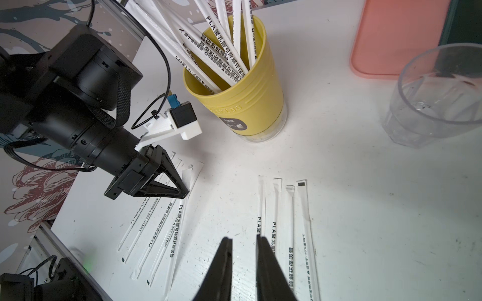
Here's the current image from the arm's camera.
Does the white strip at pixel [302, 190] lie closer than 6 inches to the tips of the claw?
No
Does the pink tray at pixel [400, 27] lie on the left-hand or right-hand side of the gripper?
Going by the photo, right.
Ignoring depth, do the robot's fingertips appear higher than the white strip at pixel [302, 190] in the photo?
No.
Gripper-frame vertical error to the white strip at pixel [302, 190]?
It's 8.6 centimeters down.
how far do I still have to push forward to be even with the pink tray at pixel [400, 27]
27.5 centimeters forward.
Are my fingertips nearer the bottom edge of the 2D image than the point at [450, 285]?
No.
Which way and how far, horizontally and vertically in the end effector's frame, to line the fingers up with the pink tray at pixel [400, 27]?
You'd move 26.2 centimeters right and 13.1 centimeters up.
